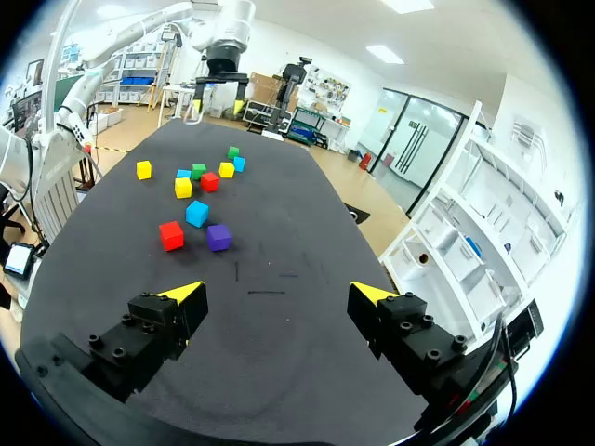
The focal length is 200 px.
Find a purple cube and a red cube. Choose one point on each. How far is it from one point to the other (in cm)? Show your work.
Purple cube: pixel (218, 232), depth ≈ 29.0 cm
Red cube: pixel (172, 234), depth ≈ 25.1 cm
Gap in the image plane ≈ 6.0 cm
Depth gap = 29.0 - 25.1 = 3.9 cm
Straight-line distance = √(gap in the image plane² + depth gap²) = √(6.0² + 3.9²) = 7.2 cm
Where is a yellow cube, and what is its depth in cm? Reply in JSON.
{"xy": [182, 183], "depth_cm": 34.9}
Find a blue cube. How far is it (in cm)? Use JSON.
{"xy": [197, 213], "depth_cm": 30.8}
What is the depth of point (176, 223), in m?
0.269
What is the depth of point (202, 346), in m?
0.178
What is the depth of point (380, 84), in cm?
368.8
